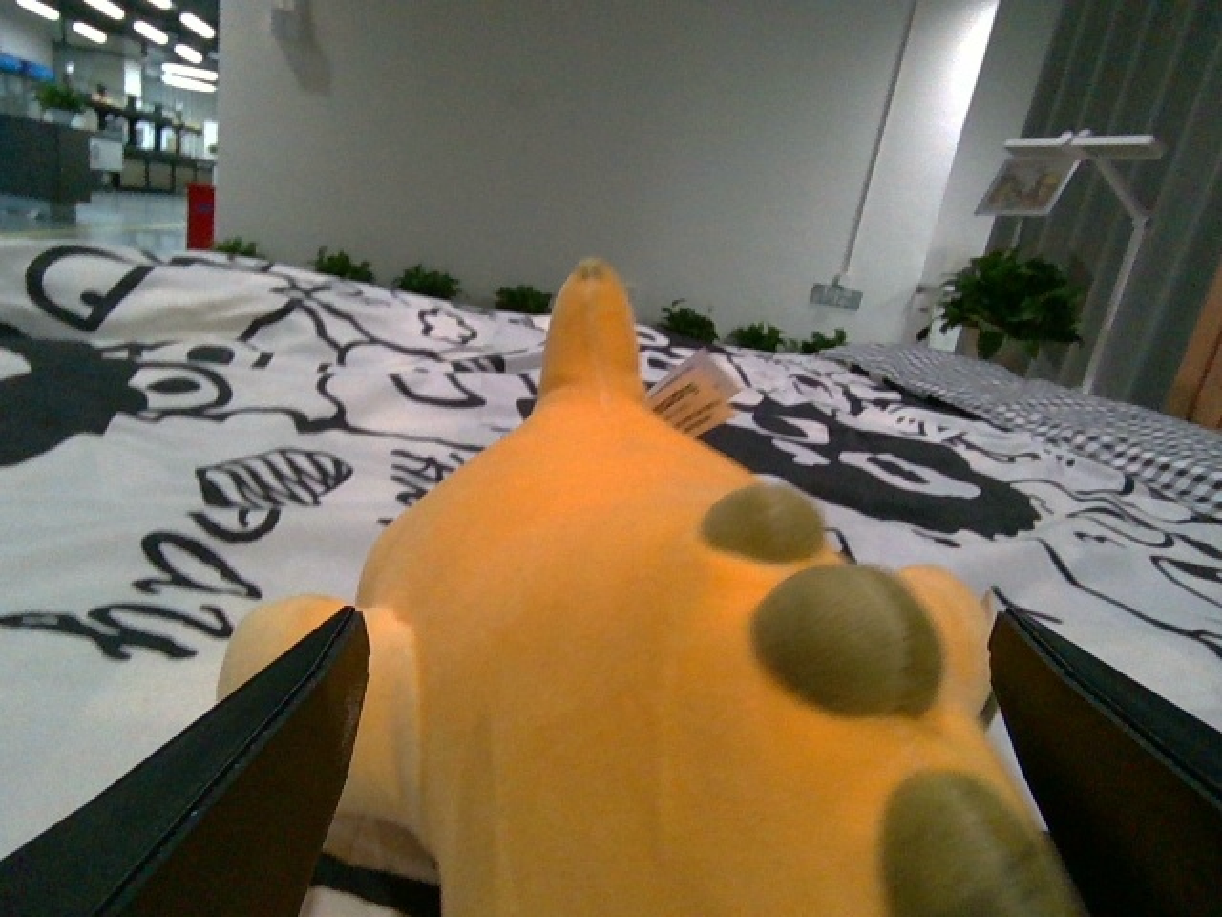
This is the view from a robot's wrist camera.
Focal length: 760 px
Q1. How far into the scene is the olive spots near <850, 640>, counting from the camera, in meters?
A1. 0.08

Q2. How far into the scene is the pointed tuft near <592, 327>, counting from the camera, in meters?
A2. 0.24

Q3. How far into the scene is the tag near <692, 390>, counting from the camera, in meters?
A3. 0.26

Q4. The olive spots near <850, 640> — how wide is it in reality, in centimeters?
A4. 2

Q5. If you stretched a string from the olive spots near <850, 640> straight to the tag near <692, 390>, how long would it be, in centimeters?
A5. 18

